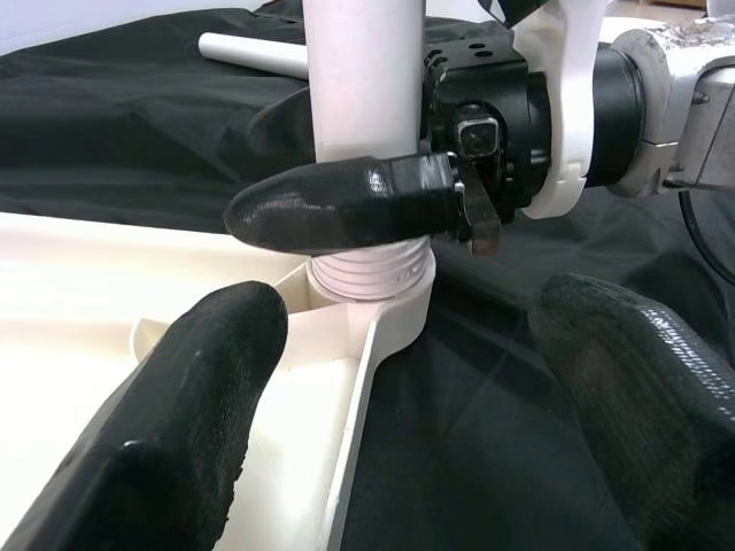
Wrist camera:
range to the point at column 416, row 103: 0.147 m.
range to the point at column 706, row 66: 0.143 m.
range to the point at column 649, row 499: 0.065 m.
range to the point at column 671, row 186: 0.167 m.
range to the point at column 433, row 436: 0.182 m.
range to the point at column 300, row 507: 0.152 m.
